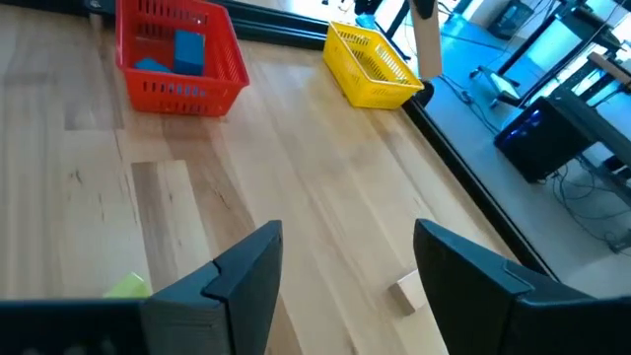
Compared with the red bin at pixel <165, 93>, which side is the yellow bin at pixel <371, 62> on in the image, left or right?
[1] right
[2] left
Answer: [1] right
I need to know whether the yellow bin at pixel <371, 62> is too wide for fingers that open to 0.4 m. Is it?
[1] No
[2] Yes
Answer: [1] No
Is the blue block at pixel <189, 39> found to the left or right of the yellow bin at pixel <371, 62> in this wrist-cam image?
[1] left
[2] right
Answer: [1] left
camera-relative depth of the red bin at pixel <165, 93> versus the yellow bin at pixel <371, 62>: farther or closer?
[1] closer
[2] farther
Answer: [1] closer
